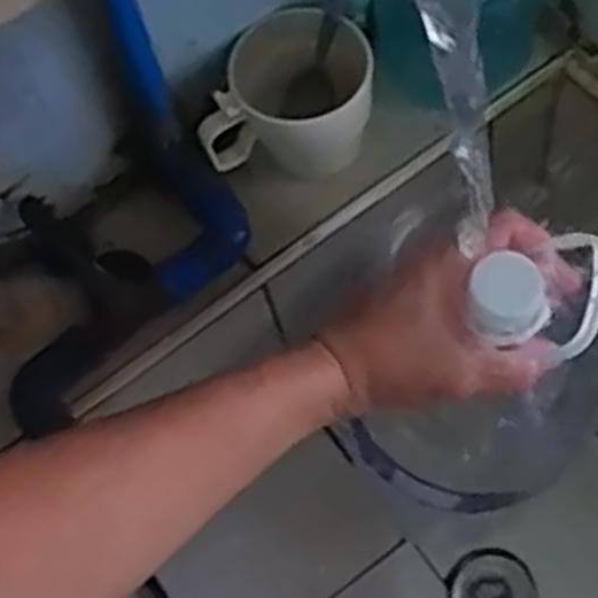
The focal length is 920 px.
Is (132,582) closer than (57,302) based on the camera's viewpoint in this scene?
Yes

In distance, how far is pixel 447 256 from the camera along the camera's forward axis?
19.62 inches

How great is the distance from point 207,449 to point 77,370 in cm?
16.1

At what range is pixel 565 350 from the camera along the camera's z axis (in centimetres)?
45.8

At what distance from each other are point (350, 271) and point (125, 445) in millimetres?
278

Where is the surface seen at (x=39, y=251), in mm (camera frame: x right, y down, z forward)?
(-169, -31, 622)

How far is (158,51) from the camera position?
1.801 ft

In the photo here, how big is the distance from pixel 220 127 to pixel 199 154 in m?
0.027

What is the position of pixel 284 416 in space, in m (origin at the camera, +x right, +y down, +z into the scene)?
(-0.007, 0.060, 0.470)

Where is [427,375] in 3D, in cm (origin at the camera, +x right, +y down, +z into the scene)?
(7.0, 4.2, 49.5)

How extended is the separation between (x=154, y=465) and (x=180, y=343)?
0.184 m

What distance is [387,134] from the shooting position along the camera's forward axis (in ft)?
2.032

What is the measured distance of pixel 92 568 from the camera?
1.346 feet

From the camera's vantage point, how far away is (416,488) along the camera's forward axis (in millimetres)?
607

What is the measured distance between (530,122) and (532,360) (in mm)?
239

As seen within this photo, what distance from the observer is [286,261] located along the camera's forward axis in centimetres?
61.7

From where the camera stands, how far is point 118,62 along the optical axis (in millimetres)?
525

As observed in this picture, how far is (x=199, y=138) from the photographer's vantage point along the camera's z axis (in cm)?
57.5

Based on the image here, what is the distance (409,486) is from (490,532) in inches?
9.63

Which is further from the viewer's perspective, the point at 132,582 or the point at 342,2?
the point at 342,2

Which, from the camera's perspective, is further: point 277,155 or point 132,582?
point 277,155
